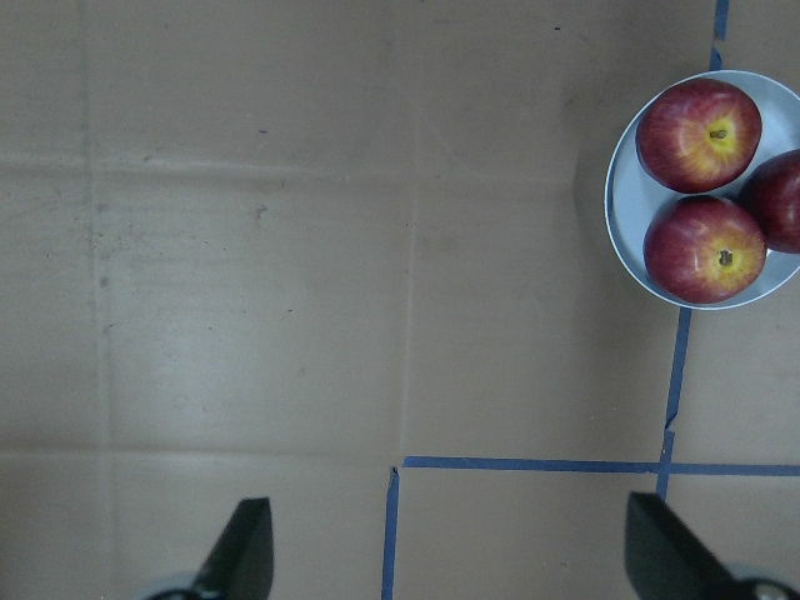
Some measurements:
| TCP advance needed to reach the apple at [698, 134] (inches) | 9.6 |
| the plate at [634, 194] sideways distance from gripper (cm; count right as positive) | 17.0 |
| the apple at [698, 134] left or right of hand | right |
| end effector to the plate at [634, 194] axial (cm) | 30.9 |
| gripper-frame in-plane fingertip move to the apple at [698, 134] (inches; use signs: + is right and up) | 7.3, 5.8 |
